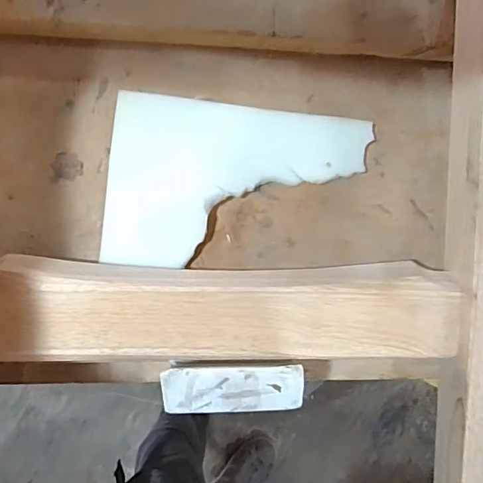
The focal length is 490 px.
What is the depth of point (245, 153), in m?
0.461
